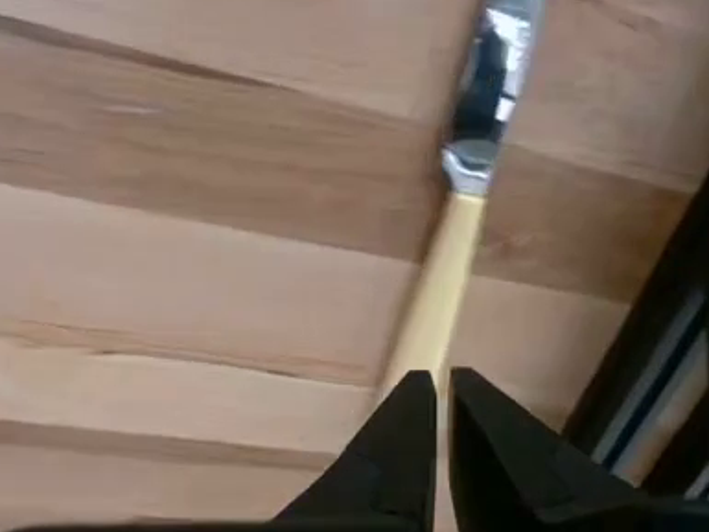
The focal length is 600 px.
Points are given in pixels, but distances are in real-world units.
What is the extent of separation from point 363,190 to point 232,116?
0.043 meters

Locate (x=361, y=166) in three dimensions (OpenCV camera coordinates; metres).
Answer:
(0.002, -0.029, 0.176)

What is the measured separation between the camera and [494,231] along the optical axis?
0.190 m

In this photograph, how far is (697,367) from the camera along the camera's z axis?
0.204 meters

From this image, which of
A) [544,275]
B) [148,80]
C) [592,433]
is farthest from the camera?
[592,433]

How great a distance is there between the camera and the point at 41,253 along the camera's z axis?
0.586ft

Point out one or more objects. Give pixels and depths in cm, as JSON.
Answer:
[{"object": "knife", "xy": [437, 308], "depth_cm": 19.7}]

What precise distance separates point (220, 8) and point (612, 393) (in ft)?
0.596

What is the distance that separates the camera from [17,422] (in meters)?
0.207

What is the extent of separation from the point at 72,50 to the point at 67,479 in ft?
0.509

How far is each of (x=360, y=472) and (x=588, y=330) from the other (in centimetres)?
17.1

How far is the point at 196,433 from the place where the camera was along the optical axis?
21.8 centimetres

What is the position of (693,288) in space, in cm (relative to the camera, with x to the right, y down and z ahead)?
(11.2, 0.7, 19.1)

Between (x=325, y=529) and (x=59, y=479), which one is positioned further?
(x=59, y=479)

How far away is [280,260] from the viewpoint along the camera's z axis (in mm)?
188

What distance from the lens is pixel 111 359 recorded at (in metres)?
0.199

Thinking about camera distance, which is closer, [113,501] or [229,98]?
[229,98]

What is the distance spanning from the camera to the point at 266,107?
16.5 centimetres
